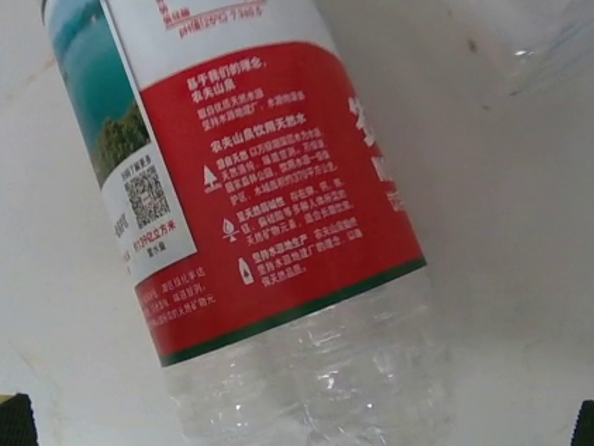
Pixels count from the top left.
[request] Please verify whether the lens is less than 260 mm from the point at (521, 338). Answer in JSON.
[reply] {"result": true}
[request] What depth does the camera see the point at (111, 411) at, in millimeters? No need to be exact. Answer in JSON.
[reply] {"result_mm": 169}
[request] Does the point at (100, 442) or the point at (190, 380) sit farther from the camera? Answer in JSON.
[reply] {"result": "point at (100, 442)"}
[request] Has the point at (218, 373) got more than 200 mm of space between it and the camera? Answer in JSON.
[reply] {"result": false}
